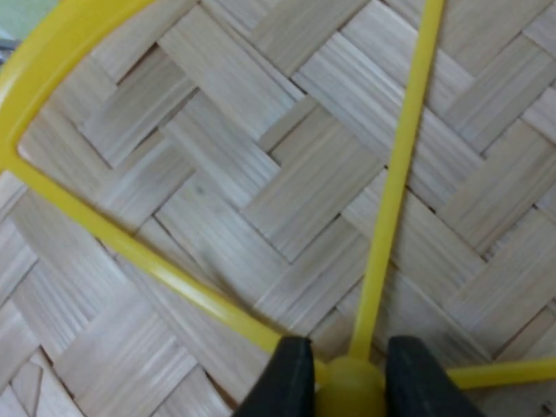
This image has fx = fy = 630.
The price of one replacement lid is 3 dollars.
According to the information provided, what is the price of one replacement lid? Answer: The price of one replacement lid is 3 dollars.
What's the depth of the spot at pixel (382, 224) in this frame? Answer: Measured from the camera, the spot at pixel (382, 224) is 117 mm away.
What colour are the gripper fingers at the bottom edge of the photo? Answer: Black or dark grey.
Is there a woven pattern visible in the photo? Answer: Yes, there is.
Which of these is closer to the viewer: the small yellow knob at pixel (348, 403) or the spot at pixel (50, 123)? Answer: Of the small yellow knob at pixel (348, 403) and the spot at pixel (50, 123), the one in front from the camera's view is the small yellow knob at pixel (348, 403).
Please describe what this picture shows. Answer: The picture shows a close view of a yellow object with a rounded knob, a curved rim and thin spokes lying over a woven surface, with two dark gripper fingers at the bottom edge.
